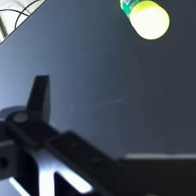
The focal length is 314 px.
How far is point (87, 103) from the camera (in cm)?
43.2
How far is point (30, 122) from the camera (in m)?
0.113
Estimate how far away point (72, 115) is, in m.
0.438
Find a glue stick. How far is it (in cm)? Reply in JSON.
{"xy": [144, 13], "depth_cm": 27.9}
